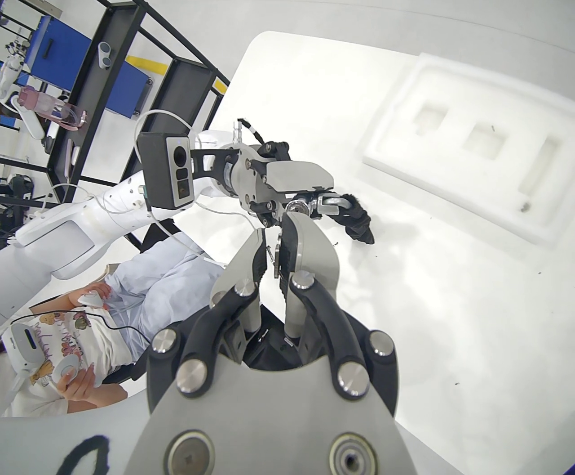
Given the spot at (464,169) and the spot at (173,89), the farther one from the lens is the spot at (173,89).
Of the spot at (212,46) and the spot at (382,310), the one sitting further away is the spot at (212,46).
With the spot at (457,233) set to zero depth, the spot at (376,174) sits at 6.6 centimeters.
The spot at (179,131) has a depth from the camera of 102.1 centimeters.
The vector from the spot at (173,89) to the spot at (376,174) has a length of 117.0 centimeters.
